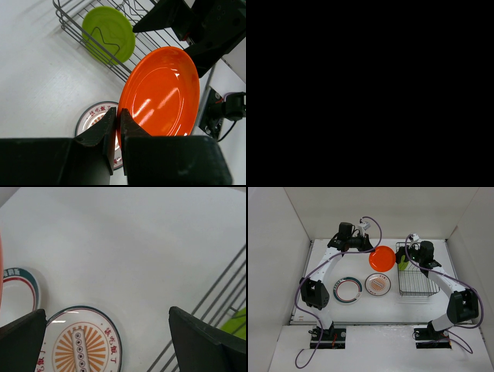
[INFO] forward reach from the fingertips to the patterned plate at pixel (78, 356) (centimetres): 6.2
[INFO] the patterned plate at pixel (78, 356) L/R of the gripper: left
